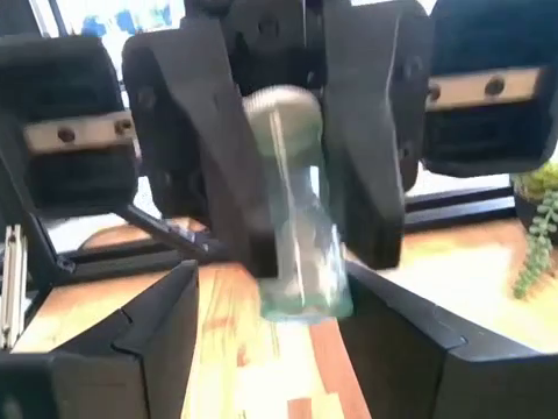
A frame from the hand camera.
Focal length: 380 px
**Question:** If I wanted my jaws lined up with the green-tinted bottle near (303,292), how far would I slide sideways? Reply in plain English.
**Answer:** Centering the tool tip on the green-tinted bottle calls for a sideways translation of 0.005 metres right.

